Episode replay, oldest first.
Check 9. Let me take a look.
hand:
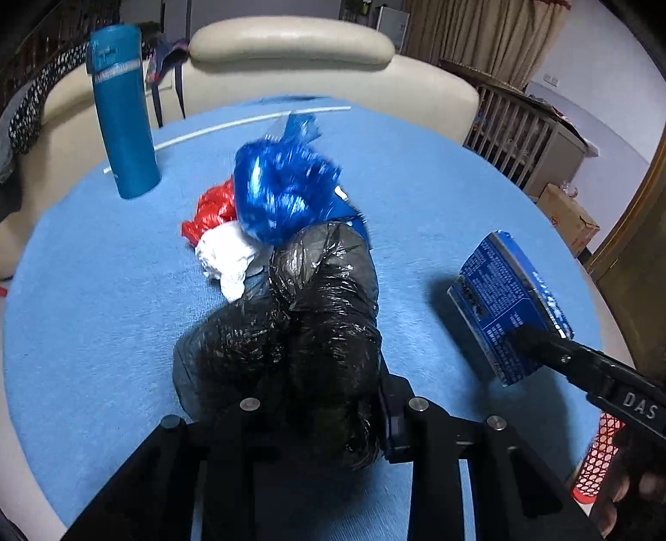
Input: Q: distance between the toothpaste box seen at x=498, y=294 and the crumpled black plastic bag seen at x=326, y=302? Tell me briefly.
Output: ~11.3 cm
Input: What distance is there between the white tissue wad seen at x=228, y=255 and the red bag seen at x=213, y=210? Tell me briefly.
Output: Best guess: 6.0 cm.
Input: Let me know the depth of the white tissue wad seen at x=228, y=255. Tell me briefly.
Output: The depth is 15.5 cm.
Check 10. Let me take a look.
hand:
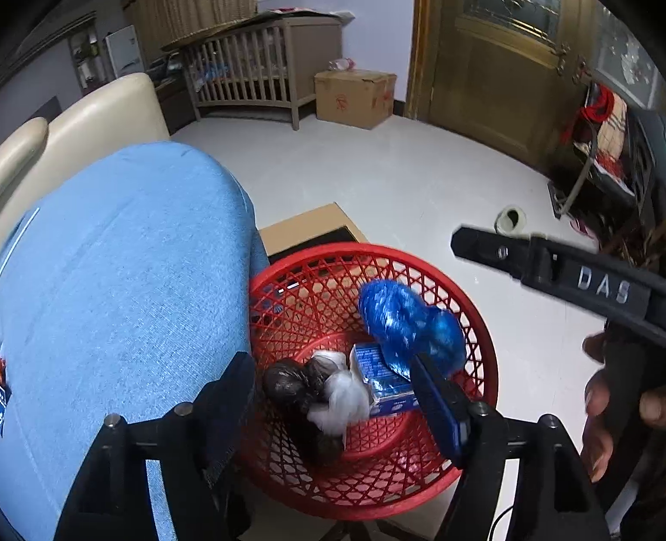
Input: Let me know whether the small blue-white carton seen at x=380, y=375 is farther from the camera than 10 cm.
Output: Yes.
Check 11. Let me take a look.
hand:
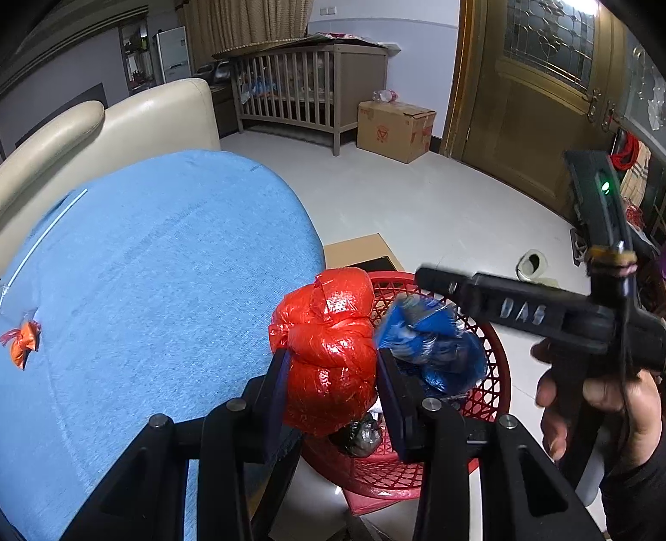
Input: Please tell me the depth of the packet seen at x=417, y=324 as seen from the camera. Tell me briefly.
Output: I'd say 21.2 cm.
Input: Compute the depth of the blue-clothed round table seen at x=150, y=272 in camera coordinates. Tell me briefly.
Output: It's roughly 24.6 cm from the lens.
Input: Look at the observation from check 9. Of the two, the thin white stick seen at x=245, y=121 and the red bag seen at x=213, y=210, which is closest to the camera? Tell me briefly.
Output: The red bag is the nearer one.
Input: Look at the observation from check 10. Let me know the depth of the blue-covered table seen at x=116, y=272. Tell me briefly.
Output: I'd estimate 18.5 cm.
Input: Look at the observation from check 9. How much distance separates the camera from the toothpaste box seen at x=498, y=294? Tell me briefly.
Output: 14.2 cm.
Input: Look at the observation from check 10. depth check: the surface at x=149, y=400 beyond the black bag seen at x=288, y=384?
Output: No.
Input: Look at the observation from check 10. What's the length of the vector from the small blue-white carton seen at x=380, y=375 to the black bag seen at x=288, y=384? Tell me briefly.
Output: 8.1 cm or so.
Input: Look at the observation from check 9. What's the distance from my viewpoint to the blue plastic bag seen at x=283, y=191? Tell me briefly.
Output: Roughly 14.1 cm from the viewpoint.
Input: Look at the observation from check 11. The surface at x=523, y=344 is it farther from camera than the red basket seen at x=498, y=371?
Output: Yes.
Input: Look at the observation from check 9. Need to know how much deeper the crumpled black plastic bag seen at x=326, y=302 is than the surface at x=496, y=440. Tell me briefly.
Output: I'd say 5.2 cm.
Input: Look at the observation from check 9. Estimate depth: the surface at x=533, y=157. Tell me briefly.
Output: Somewhere near 131.0 cm.
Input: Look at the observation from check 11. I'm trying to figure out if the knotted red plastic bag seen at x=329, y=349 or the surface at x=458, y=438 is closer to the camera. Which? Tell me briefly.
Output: That would be the surface at x=458, y=438.
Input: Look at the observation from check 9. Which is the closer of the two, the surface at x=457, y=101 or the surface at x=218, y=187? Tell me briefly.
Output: The surface at x=218, y=187 sits closer.
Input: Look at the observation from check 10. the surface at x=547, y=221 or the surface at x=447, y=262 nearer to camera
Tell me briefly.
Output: The surface at x=447, y=262 is in front.
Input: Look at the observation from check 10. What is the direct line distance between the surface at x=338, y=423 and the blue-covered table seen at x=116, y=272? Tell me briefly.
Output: About 23.9 cm.
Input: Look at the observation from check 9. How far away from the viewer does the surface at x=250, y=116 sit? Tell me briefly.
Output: About 46.6 cm from the camera.
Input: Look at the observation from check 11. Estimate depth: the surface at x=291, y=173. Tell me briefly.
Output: 165.1 cm from the camera.
